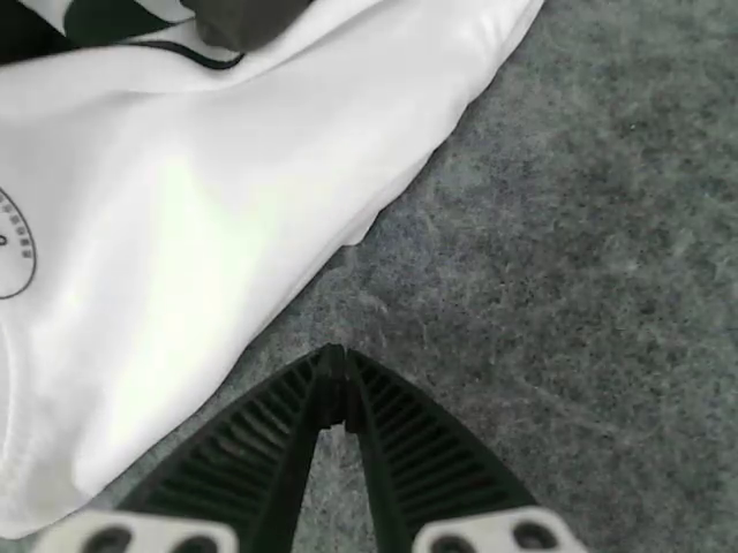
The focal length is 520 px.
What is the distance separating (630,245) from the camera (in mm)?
130

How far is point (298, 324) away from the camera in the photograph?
134mm

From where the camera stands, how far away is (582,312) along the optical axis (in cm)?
12.9

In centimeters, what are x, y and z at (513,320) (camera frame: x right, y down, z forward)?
(3.3, 1.1, 13.0)

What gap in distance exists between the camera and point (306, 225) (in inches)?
5.18

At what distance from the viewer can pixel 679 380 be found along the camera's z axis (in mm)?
125

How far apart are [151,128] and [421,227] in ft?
0.25

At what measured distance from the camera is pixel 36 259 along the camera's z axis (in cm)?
13.5

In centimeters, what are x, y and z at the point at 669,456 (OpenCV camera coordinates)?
(6.9, 4.3, 12.4)

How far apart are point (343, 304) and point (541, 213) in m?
0.06

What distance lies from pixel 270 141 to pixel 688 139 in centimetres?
10.7

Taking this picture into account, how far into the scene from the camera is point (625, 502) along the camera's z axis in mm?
123

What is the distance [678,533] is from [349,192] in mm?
113

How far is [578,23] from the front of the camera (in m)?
0.14

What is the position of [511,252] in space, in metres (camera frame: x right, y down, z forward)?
(0.033, -0.006, 0.131)

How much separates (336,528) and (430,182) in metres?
0.09

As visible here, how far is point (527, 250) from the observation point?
0.13 m

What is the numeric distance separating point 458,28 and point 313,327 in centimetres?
8.7
